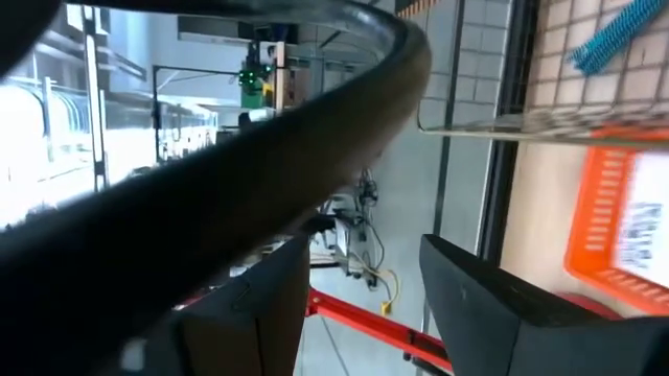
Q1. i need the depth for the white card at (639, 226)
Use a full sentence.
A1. The white card at (639, 226) sits 0.24 m from the camera.

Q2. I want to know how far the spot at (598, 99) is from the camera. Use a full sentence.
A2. The distance from the camera to the spot at (598, 99) is 0.30 m.

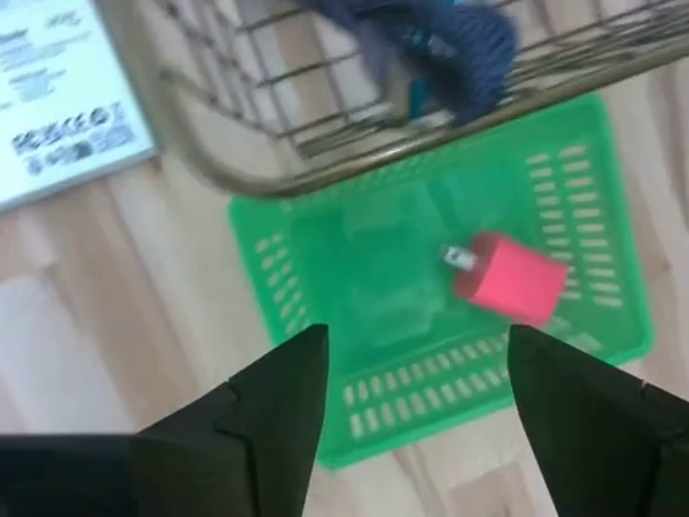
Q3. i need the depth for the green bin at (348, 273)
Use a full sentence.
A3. The green bin at (348, 273) sits 0.22 m from the camera.

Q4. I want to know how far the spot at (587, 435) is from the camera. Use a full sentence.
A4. The distance from the camera to the spot at (587, 435) is 0.07 m.

